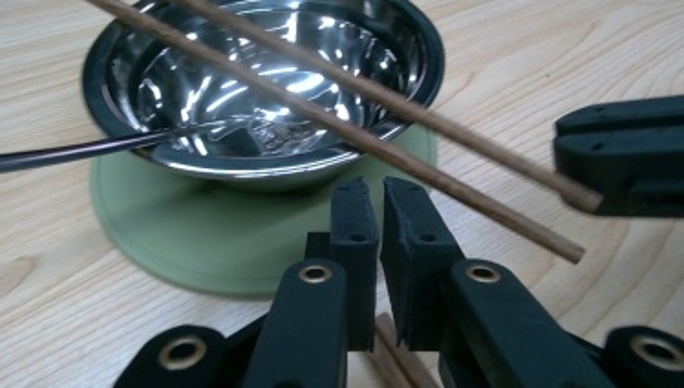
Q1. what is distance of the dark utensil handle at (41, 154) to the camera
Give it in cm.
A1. 9.2

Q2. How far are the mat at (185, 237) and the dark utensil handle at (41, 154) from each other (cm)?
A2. 7.0

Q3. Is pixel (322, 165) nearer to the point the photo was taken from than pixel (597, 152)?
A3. No.

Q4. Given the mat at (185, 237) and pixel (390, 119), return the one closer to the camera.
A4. pixel (390, 119)

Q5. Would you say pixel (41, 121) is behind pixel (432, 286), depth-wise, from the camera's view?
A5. Yes.

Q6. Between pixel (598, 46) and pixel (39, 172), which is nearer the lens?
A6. pixel (39, 172)

